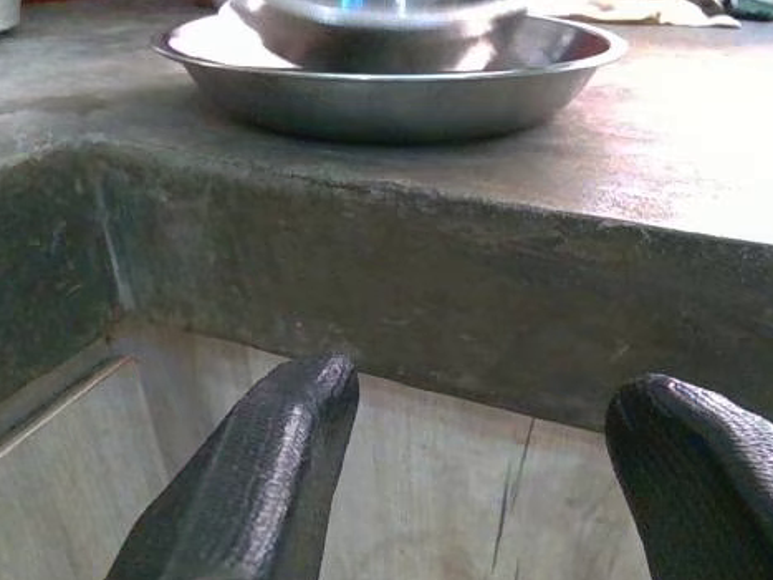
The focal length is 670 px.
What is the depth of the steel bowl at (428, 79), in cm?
24.3
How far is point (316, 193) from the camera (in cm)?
21.4
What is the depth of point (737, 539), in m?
0.068
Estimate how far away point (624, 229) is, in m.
0.186
